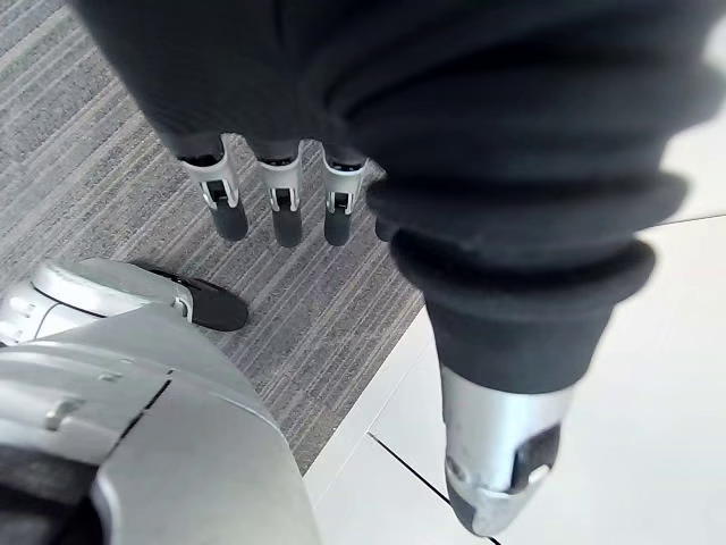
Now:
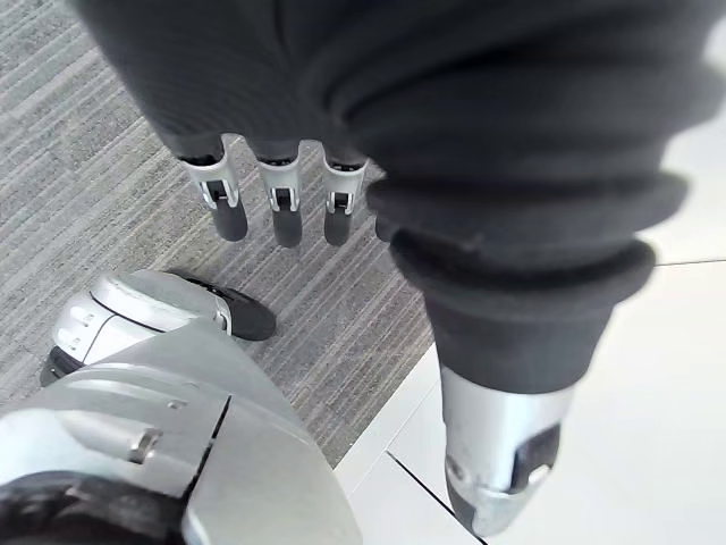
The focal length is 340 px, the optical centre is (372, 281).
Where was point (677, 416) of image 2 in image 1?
[643, 374]
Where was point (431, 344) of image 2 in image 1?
[410, 325]
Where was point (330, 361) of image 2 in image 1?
[308, 348]
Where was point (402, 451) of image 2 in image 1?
[384, 432]
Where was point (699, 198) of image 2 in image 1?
hidden
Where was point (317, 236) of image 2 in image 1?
hidden
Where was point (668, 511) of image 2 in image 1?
[636, 467]
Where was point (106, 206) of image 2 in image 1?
[57, 198]
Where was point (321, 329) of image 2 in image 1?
[296, 316]
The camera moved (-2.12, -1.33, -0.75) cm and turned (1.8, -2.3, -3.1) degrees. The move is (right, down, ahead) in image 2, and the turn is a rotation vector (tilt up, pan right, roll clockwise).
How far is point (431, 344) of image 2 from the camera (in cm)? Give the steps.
In image 1: (410, 325)
Lens distortion: small
Corrected for the turn = (410, 325) rotated by (-1.8, 2.3, 3.1) degrees = (421, 339)
Shift in x = 421 − 431 = -10 px
Pixels from centre = 421 − 372 = 49 px
Depth = (focal length × move right − pixels from centre × move ahead) ÷ shift = (340 × (-2.12) − 49 × (-0.75)) ÷ (-10) = (-720.8 − (-36.75)) ÷ (-10) = -684.05 ÷ (-10) = 68.4 cm
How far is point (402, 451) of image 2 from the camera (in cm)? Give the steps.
In image 1: (384, 432)
Lens distortion: small
Corrected for the turn = (384, 432) rotated by (-1.8, 2.3, 3.1) degrees = (389, 446)
Shift in x = 389 − 402 = -13 px
Pixels from centre = 389 − 372 = 17 px
Depth = (focal length × move right − pixels from centre × move ahead) ÷ shift = (340 × (-2.12) − 17 × (-0.75)) ÷ (-13) = (-720.8 − (-12.75)) ÷ (-13) = -708.05 ÷ (-13) = 54.5 cm
